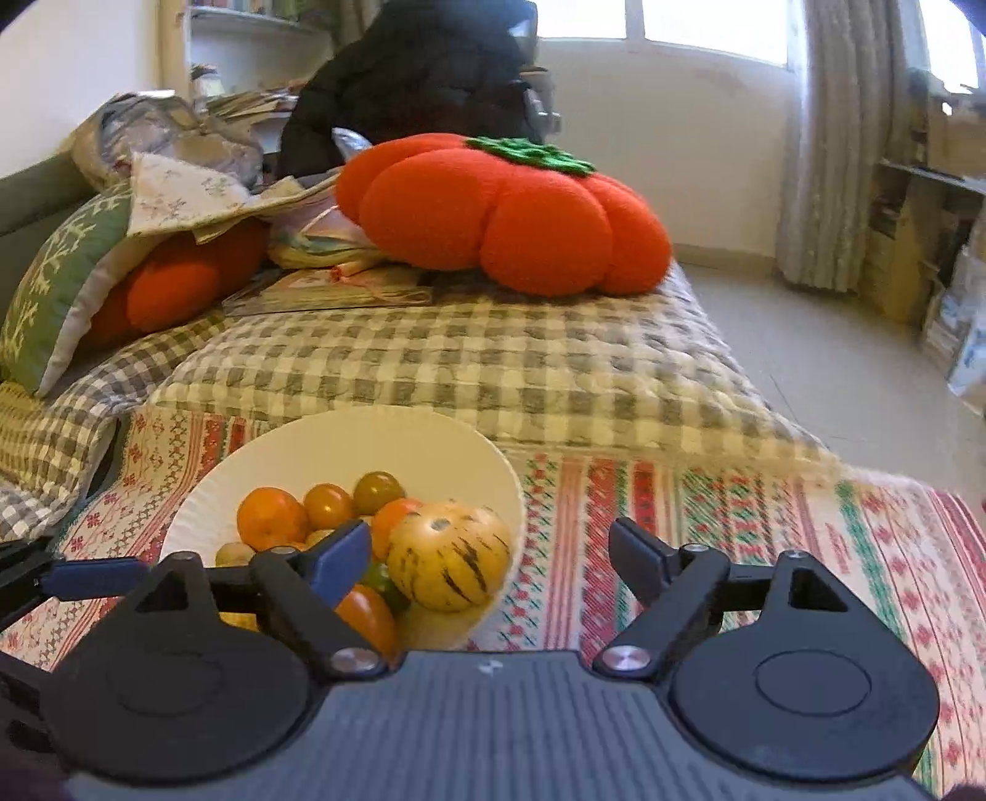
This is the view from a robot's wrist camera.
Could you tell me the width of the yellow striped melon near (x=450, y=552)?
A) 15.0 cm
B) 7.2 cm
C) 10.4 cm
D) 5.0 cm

D)

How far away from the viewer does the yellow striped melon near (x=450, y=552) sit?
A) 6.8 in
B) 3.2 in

A)

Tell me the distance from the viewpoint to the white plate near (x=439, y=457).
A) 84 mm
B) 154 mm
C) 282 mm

C)

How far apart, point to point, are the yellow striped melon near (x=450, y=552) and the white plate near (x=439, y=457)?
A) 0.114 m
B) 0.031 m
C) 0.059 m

A)

